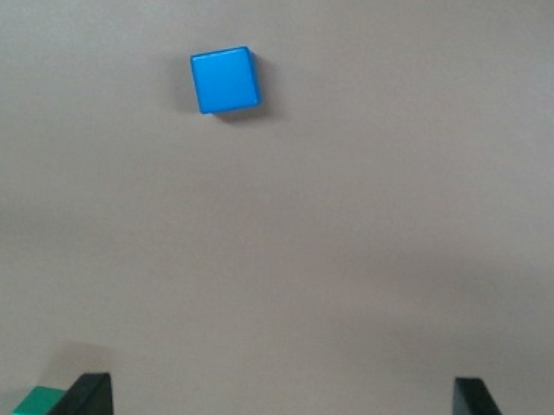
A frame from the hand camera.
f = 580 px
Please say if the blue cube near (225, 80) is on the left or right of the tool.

left

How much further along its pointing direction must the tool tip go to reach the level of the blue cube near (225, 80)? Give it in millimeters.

339 mm

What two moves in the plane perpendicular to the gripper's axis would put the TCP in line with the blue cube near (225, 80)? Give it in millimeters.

72 mm left, 106 mm up

